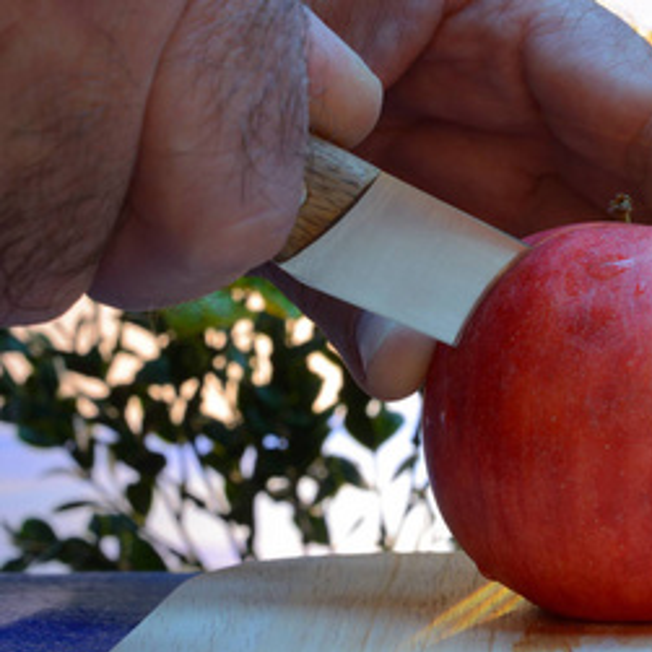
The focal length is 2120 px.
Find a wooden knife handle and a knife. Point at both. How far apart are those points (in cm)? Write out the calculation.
Wooden knife handle: pixel (326, 193), depth ≈ 38.7 cm
Knife: pixel (468, 258), depth ≈ 39.9 cm
Offset in the image plane ≈ 2.8 cm
Depth offset = 39.9 − 38.7 = 1.2 cm
Total distance = √(offset in the image plane² + depth offset²) = √(2.8² + 1.2²) = 3.0 cm
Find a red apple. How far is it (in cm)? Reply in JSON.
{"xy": [642, 422], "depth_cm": 37.6}
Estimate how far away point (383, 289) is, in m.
0.395
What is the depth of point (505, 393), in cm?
38.5
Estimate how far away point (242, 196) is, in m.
0.362
